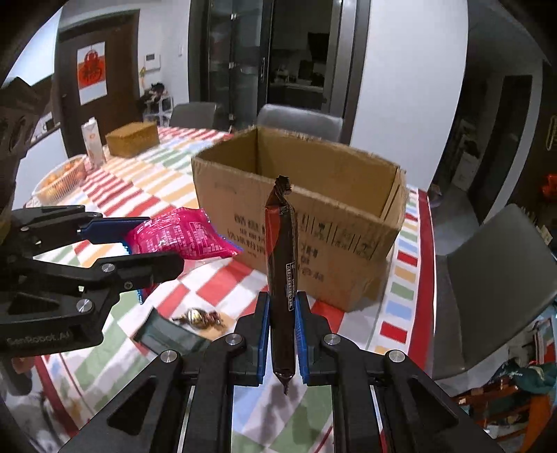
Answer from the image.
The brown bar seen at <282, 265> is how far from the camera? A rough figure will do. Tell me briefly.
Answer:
It's 11cm away.
